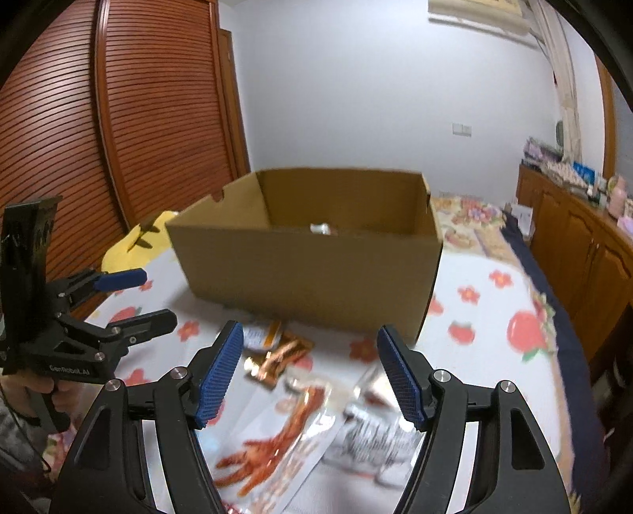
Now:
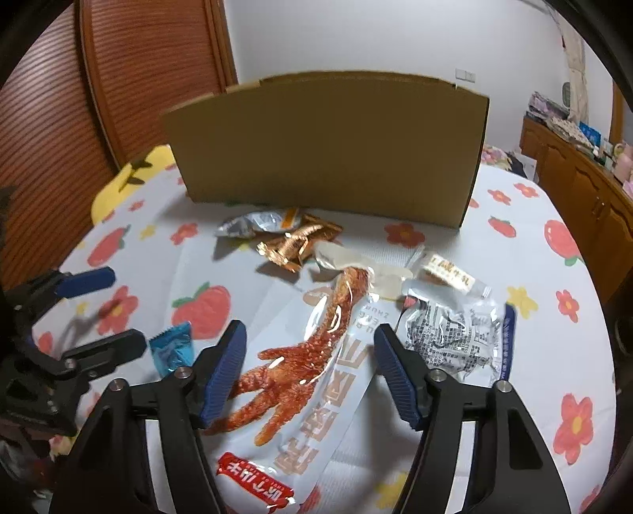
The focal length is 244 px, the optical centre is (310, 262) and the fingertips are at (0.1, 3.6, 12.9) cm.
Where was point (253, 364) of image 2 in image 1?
[237, 448]
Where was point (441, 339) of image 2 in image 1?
[367, 445]
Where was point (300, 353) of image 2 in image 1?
[269, 445]
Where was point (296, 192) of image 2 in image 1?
[281, 306]
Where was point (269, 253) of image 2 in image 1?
[254, 367]
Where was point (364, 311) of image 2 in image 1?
[317, 419]
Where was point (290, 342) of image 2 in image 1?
[263, 437]
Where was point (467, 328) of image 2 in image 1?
[389, 438]
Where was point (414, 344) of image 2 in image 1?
[347, 446]
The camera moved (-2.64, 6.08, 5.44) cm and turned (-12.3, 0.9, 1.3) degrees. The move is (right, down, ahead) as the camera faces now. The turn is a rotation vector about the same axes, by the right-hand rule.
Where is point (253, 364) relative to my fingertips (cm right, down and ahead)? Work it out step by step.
Match in image 1: (237, 448)
Lens distortion: too large to triangulate
Depth ≈ 11.3 cm
Right of the camera ≈ -2.9 cm
Down from the camera ≈ 5.2 cm
From the fingertips = (right, down, depth) - fingertips = (-2.9, 5.2, 11.3) - (0.1, 3.6, 12.9) = (-3.0, 1.6, -1.6) cm
Between the fingers? maybe
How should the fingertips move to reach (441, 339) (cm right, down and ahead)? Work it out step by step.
Match in image 1: (367, 445)
Lens distortion: large, but it has little effect on this depth
Without the rotation = (367, 445) rotated by (12.3, -0.9, -1.3) degrees = (359, 372)
Parallax in x = 359 - 441 = -82 px
Pixels from centre = 359 - 310 = 49 px
Depth = (focal length * move right - pixels from centre * move ahead) / parallax = (244 * (-2.64) - 49 * 5.44) / (-82) = (-644.16 - 266.56) / (-82) = -910.72 / (-82) = 11.1 cm
Right of the camera ≈ 6.9 cm
Down from the camera ≈ 4.1 cm
From the fingertips = (right, down, depth) - fingertips = (6.9, 4.1, 11.1) - (0.1, 3.6, 12.9) = (6.8, 0.5, -1.8) cm
Between the fingers? no
